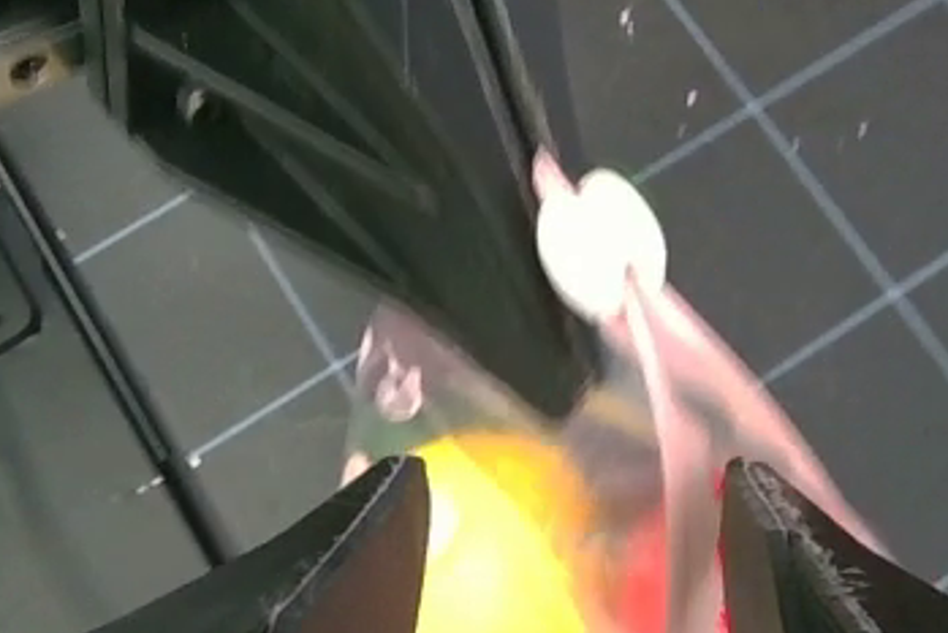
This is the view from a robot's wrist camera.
How far in the gripper's pointing direction does the slider at (601, 243) lie beyond the fingertips?
0.8 in
The slider at (601, 243), left or right of the fingertips, and how much?
0.2 in right
